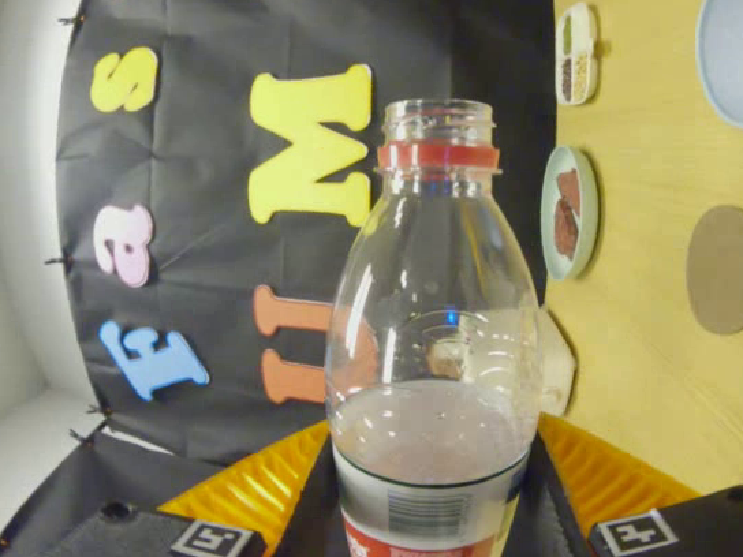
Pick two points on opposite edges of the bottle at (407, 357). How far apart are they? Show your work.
Real size ≈ 5.4 cm
Endpoints: (327, 357), (538, 357)
Size in the image = 538 − 327 = 211 px
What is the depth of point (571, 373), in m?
0.580
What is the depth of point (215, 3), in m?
0.879
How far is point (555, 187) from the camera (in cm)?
67.1
